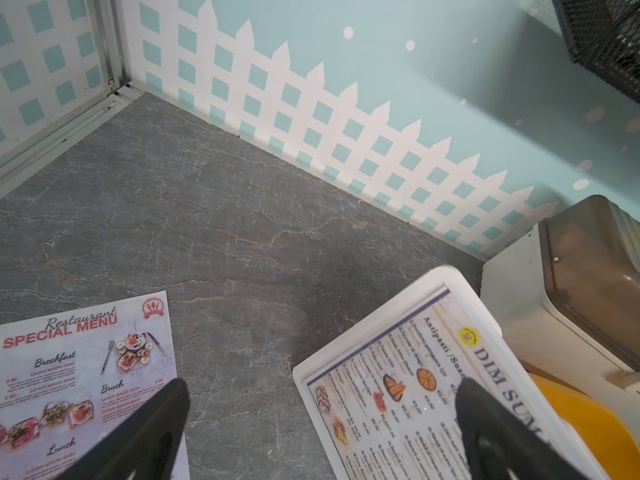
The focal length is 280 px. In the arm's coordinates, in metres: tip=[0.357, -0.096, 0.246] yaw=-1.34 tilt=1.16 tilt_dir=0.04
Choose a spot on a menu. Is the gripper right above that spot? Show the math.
Menu: at (74, 368)
Going straight down, the gripper lands at: (223, 440)
Error right in the picture ~ -0.144 m
Error up in the picture ~ 0.049 m
Picture right, in the arm's axes = (cos(yaw), sin(yaw)) = (cos(-1.34), sin(-1.34)) = (0.229, -0.973)
Picture up, in the arm's axes = (-sin(yaw), cos(yaw)) = (0.973, 0.229)
Move = error right * picture right + error up * picture up = -0.144 * (0.229, -0.973) + 0.049 * (0.973, 0.229) = (0.015, 0.151) m
New position = tip + move = (0.357, -0.096) + (0.015, 0.151) = (0.372, 0.055) m
Length of the move = sqrt(0.015**2 + 0.151**2) = 0.152 m
Lined up (within 0.02 m)? 0.152 >= 0.02, so no
